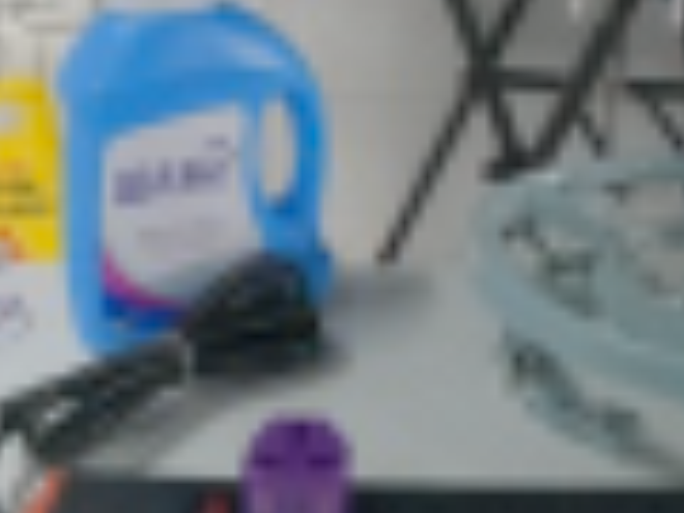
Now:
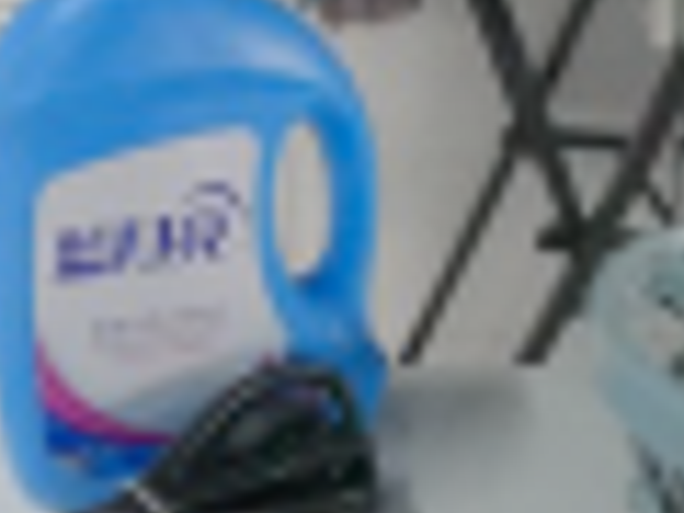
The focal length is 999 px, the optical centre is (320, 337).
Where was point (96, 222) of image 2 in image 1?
[141, 165]
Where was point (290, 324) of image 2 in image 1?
[266, 233]
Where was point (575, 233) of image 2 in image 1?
[514, 164]
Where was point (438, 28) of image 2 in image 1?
out of view
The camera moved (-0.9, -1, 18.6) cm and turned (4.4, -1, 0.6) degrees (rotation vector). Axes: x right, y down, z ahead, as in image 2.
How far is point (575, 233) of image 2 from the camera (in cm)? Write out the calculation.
Same point in image 1: (514, 164)
Lens distortion: too large to triangulate
Depth: about 103.0 cm
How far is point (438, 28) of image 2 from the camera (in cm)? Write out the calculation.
Same point in image 1: out of view, so can't triangulate
Depth: about 144.0 cm
